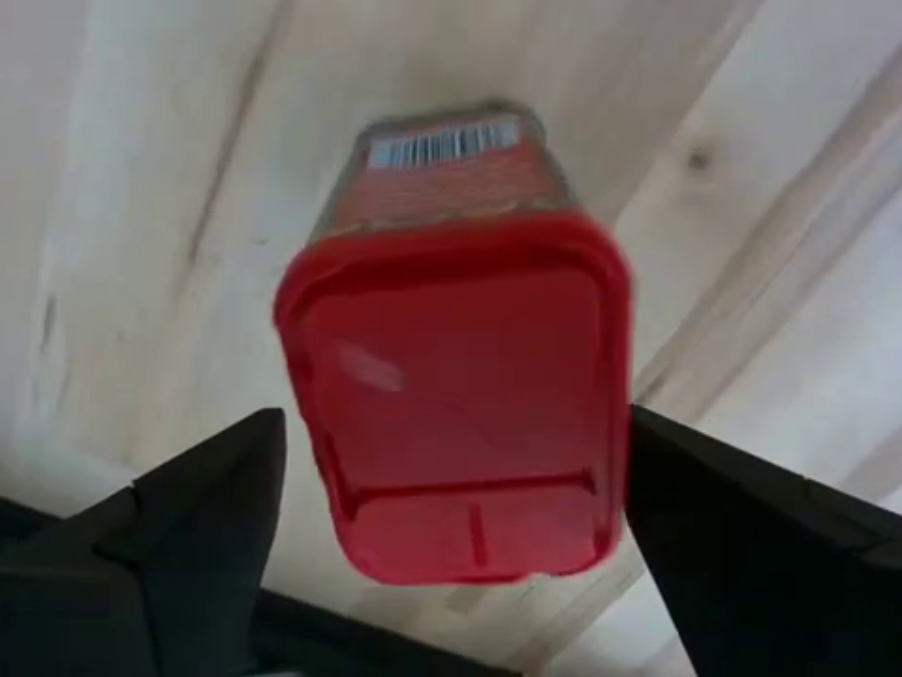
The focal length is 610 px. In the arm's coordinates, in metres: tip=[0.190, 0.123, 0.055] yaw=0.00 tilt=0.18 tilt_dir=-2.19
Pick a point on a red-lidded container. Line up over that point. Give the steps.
Red-lidded container: pixel (455, 367)
Where the gripper would land: (464, 437)
Gap right in the image: about -0.002 m
Gap up in the image: about 0.025 m
Image right, in the arm's axes = (cos(yaw), sin(yaw)) = (cos(0.00), sin(0.00)) = (1.000, 0.000)
Image up, in the arm's axes = (-sin(yaw), cos(yaw)) = (0.000, 1.000)
Move = gap right * image right + gap up * image up = -0.002 * (1.000, 0.000) + 0.025 * (0.000, 1.000) = (-0.002, 0.025) m
New position = tip + move = (0.190, 0.123) + (-0.002, 0.025) = (0.188, 0.148) m
Length of the move = sqrt((-0.002)^2 + 0.025^2) = 0.025 m
Lined up to begin with (within 0.02 m)? 0.025 >= 0.02, so no
